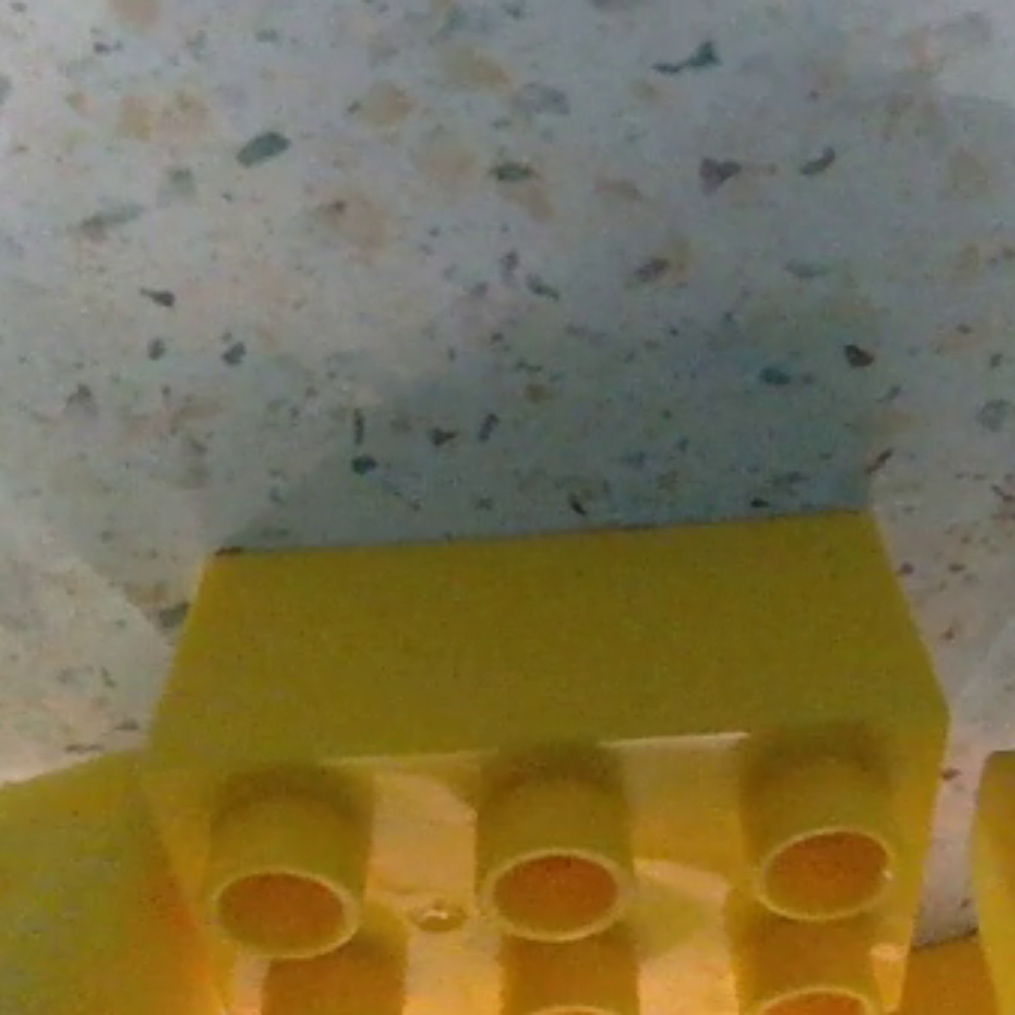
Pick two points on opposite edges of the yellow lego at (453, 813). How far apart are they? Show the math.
True size: about 4.7 cm
Opposite edges: (163, 832), (936, 784)
Size in the image = sqrt((936 - 163)^2 + (832 - 784)^2) = 774 px
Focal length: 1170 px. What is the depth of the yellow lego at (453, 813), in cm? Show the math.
Distance = focal length * true size / size in the image = 1170 * 4.7 / 774 = 7.1 cm
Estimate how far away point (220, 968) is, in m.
0.075
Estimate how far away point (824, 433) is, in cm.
8.1
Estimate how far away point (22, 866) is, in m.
0.070
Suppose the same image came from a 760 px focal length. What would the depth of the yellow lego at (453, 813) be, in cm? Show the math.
Distance = focal length * true size / size in the image = 760 * 4.7 / 774 = 4.6 cm
